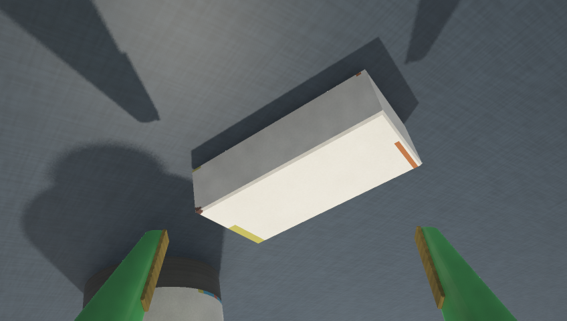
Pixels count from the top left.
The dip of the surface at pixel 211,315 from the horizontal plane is 90°.
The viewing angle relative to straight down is 54°.
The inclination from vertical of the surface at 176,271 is 0°.
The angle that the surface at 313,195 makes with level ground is 0°.
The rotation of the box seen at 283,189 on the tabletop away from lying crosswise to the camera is 33°.
